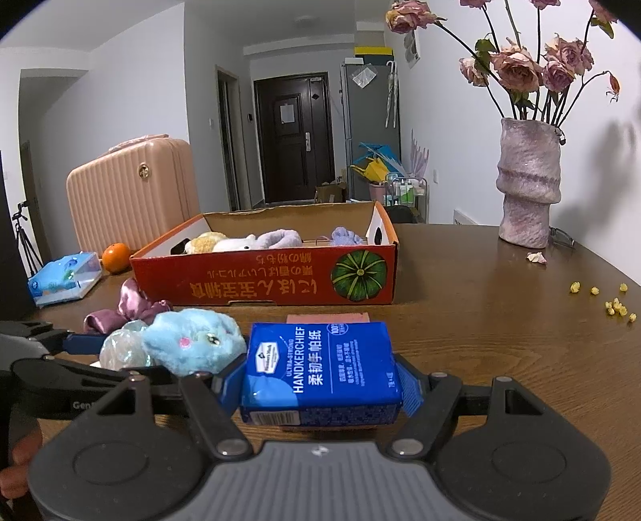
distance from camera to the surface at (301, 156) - 440.6cm
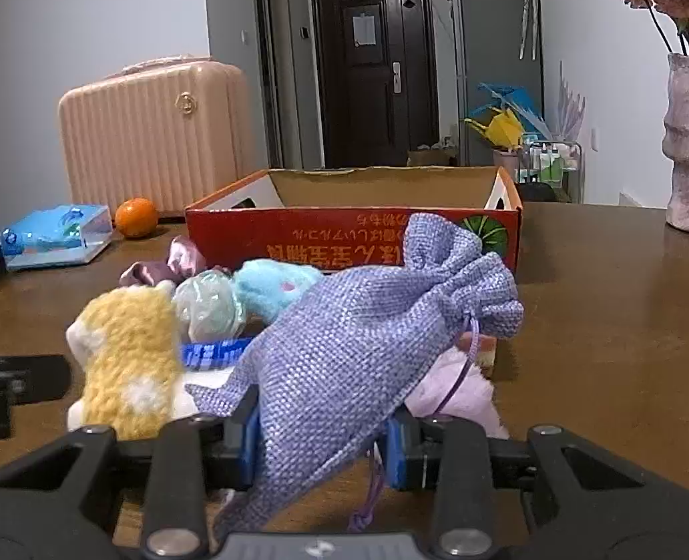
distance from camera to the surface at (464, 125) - 297.2cm
